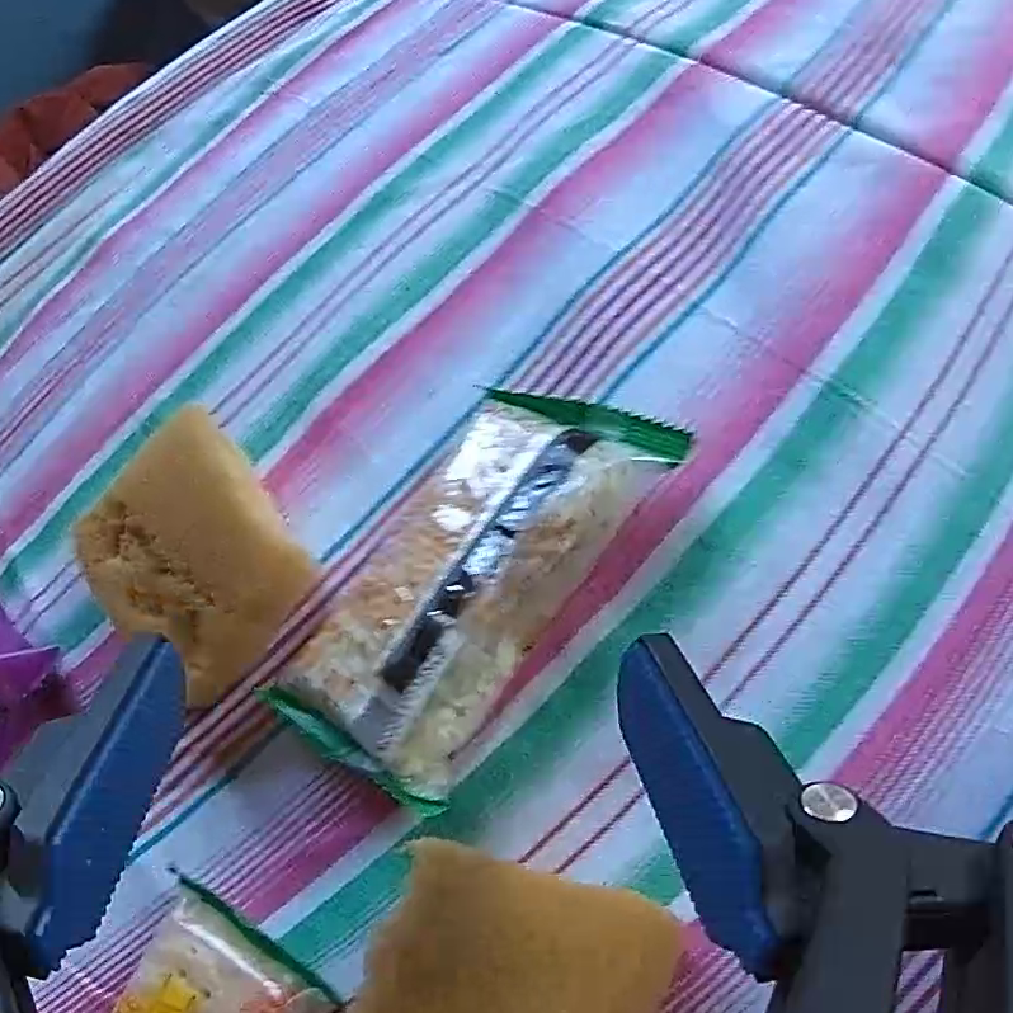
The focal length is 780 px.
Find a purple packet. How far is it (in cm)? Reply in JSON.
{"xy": [4, 688], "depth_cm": 21.9}
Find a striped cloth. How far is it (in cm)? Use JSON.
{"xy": [863, 166], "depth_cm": 21.1}
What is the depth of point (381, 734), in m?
0.164
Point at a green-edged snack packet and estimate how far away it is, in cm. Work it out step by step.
Pixel: (504, 528)
Edge pixels: (344, 762), (595, 403)
Span in the image = √((595 - 344)² + (762 - 403)²) = 438 px
Real span ≈ 10.7 cm
Depth = focal length × real span / span in the image = 780 × 10.7 / 438 = 19.1 cm
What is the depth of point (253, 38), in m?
0.412
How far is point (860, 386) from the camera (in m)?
0.180
